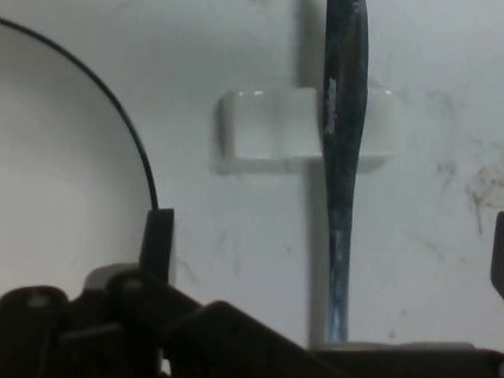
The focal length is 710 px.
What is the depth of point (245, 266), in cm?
31.7
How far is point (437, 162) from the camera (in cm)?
33.2
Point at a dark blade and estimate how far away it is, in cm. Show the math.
Location: (344, 84)
Opposite edges: (323, 143), (360, 145)
Span in the image = √((360 − 323)² + (145 − 143)²) = 37 px
Physical span ≈ 1.6 cm
Depth = focal length × physical span / span in the image = 710 × 1.6 / 37 = 30.7 cm
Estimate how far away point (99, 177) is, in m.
0.316
